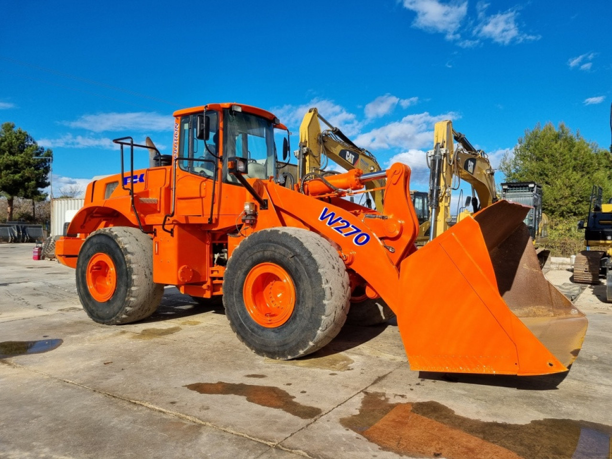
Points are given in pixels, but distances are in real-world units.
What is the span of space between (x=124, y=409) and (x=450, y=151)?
723 centimetres

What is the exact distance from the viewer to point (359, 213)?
541cm

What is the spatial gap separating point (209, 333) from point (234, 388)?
1999mm

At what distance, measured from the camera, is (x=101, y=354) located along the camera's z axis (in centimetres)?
467

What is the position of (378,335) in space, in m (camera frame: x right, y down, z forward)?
(0.88, 1.28, 5.53)

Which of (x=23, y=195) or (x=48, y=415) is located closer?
(x=48, y=415)

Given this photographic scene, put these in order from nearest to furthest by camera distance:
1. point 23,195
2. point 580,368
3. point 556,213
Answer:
point 580,368
point 556,213
point 23,195

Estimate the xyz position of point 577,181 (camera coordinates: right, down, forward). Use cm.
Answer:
(1572, -275, 2641)

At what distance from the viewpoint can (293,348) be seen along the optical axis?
423cm

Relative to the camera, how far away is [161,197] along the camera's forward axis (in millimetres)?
5836

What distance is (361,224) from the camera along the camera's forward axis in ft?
14.6

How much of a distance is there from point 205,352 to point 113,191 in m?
3.36

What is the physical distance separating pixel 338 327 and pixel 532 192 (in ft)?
52.8

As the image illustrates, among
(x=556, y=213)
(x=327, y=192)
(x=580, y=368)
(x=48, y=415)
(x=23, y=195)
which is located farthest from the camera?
(x=23, y=195)

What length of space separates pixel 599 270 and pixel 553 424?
10.2 m

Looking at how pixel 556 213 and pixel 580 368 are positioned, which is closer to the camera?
pixel 580 368

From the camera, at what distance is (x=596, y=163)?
92.2 feet

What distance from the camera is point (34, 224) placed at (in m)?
37.2

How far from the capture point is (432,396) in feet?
11.6

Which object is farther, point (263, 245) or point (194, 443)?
point (263, 245)

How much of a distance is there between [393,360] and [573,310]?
5.71ft

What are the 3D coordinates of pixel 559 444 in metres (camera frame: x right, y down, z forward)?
(1.54, 1.31, 2.78)

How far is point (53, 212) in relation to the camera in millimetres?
28141
